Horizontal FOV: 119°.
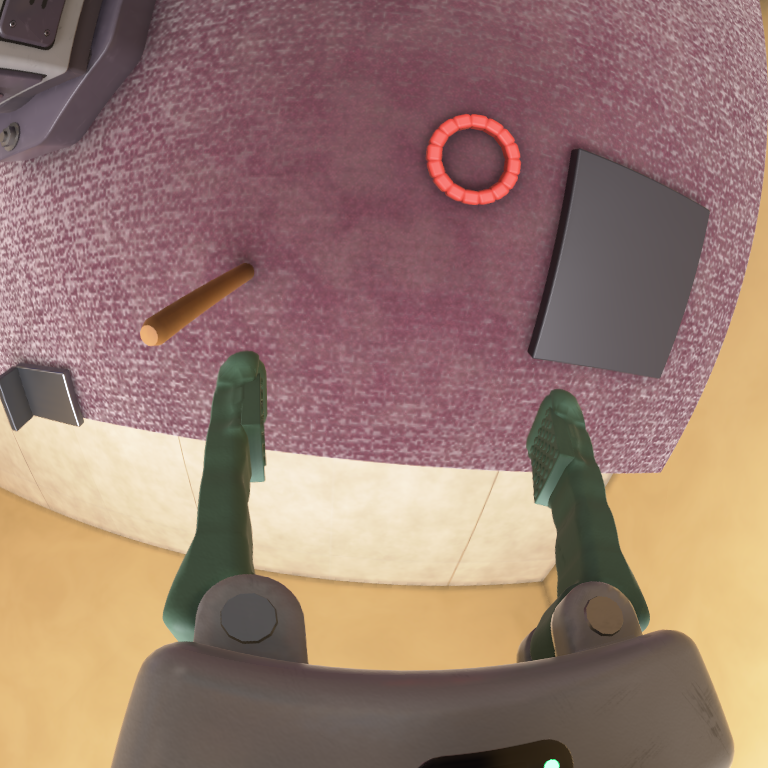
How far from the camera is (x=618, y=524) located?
4.018ft

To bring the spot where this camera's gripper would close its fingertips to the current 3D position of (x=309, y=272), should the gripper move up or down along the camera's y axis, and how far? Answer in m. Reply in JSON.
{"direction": "up", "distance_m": 0.089}

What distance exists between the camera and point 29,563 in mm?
1183

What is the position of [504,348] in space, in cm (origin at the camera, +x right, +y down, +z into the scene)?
(9.8, -2.9, 29.1)

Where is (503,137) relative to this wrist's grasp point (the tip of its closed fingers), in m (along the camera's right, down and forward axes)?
(0.073, -0.174, 0.068)

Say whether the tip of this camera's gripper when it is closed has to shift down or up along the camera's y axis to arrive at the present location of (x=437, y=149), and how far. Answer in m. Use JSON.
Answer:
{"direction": "up", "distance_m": 0.162}

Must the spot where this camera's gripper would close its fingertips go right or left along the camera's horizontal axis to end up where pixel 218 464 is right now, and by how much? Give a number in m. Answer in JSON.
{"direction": "left", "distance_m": 0.048}

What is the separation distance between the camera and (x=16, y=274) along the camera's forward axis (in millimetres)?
242

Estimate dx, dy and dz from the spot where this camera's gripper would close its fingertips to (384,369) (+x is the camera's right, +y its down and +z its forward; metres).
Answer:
(-0.008, -0.019, 0.165)

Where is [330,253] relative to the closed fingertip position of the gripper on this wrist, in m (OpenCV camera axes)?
(-0.047, -0.102, 0.120)

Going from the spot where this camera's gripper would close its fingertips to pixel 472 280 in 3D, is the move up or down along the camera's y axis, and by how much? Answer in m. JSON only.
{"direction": "up", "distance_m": 0.085}

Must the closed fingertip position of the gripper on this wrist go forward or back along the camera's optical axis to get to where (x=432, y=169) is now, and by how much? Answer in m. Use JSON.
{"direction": "forward", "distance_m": 0.081}

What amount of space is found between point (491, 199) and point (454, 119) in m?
0.062

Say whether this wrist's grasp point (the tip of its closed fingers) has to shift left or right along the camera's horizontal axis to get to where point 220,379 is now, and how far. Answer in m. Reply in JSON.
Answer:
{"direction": "left", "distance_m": 0.060}

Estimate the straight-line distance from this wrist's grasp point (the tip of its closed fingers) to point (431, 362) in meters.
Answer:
0.166

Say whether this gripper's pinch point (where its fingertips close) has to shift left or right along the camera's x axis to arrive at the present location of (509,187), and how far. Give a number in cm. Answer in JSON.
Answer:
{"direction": "right", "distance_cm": 7.8}

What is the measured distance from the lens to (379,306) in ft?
0.901

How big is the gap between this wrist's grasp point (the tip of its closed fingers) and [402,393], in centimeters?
17.5

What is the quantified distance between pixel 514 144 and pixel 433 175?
0.063 metres

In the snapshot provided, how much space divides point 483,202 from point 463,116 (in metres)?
0.063
